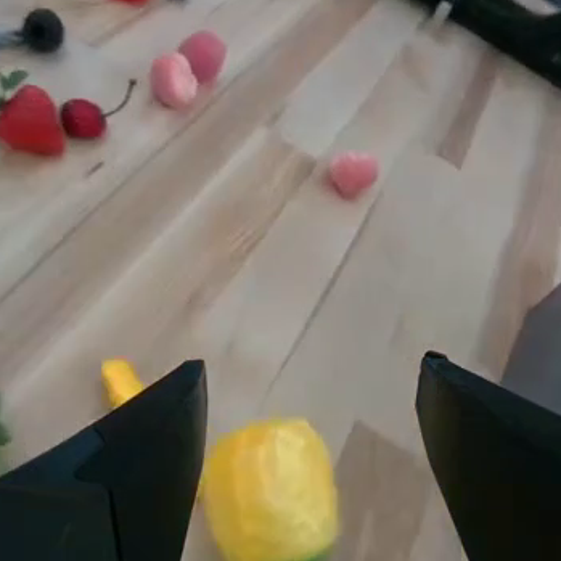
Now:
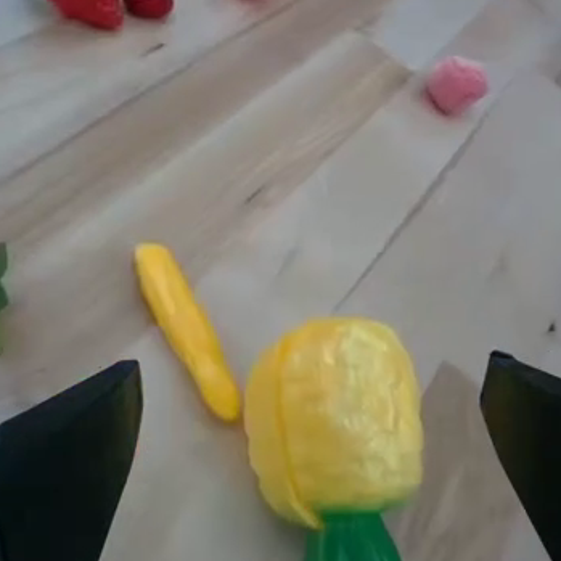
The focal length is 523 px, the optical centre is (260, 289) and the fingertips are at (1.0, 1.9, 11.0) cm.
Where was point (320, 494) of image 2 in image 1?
[266, 557]
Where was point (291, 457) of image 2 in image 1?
[242, 533]
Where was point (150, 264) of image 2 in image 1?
[115, 380]
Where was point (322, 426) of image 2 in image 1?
[261, 509]
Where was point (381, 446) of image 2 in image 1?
[306, 516]
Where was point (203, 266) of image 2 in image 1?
[158, 369]
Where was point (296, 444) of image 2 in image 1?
[244, 524]
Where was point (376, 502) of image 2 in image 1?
[307, 557]
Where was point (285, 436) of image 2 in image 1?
[236, 518]
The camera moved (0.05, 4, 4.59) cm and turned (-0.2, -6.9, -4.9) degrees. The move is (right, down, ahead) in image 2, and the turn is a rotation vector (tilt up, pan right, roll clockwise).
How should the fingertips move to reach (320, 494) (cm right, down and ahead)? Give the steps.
Same point in image 1: (266, 557)
Lens distortion: small
With the camera's turn undone = (266, 557) rotated by (0.2, 6.9, 4.9) degrees = (306, 559)
Disparity in y = 559 − 494 = 65 px
Pixels from centre = 559 − 289 = 270 px
Depth = (focal length × move down − pixels from centre × move ahead) / disparity = (523 × 4 − 270 × 4.59) / 65 = (2092 − 1239.3) / 65 = 852.7 / 65 = 13.1 cm
Right of the camera = (x − centre x) × depth / focal length = (320 − 260) × 13.1 / 523 = 1.5 cm
Down from the camera = (y − centre y) × depth / focal length = (494 − 289) × 13.1 / 523 = 5.1 cm
Offset = (right, down, depth) − fingertips = (1.5, 5.1, 13.1) − (1.0, 1.9, 11.0) = (0.5, 3.2, 2.1) cm
Would the fingertips close on that exact spot? no
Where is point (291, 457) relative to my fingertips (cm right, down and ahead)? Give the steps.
Same point in image 1: (242, 533)
Lens distortion: small
With the camera's turn undone = (242, 533) rotated by (0.2, 6.9, 4.9) degrees = (284, 531)
Disparity in y = 531 − 457 = 74 px
Pixels from centre = 531 − 289 = 242 px
Depth = (focal length × move down − pixels from centre × move ahead) / disparity = (523 × 4 − 242 × 4.59) / 74 = (2092 − 1110.78) / 74 = 981.22 / 74 = 13.3 cm
Right of the camera = (x − centre x) × depth / focal length = (291 − 260) × 13.3 / 523 = 0.8 cm
Down from the camera = (y − centre y) × depth / focal length = (457 − 289) × 13.3 / 523 = 4.3 cm
Offset = (right, down, depth) − fingertips = (0.8, 4.3, 13.3) − (1.0, 1.9, 11.0) = (-0.2, 2.4, 2.3) cm
Would the fingertips close on that exact spot? no
